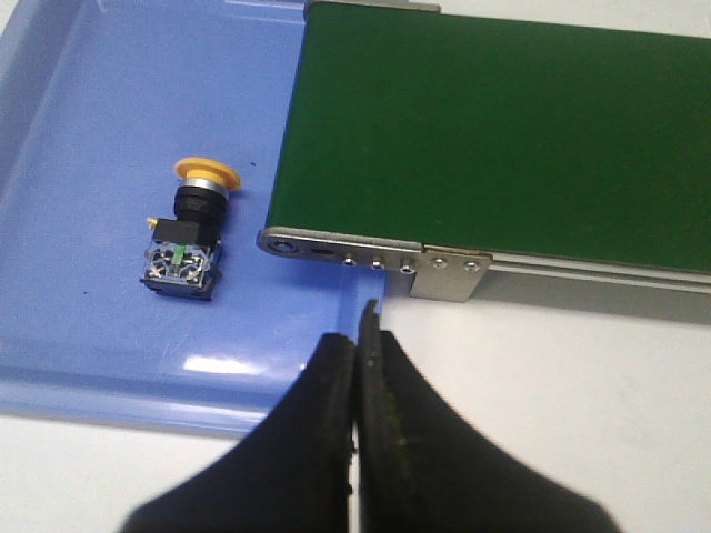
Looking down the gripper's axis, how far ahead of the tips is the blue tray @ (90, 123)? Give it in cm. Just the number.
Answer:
26.4
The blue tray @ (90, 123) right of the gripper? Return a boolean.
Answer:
false
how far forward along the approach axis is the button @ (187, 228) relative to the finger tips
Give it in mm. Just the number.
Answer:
185
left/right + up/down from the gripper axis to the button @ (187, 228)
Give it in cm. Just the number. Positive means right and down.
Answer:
(-8.9, 2.4)
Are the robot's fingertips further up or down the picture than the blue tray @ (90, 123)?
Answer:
down
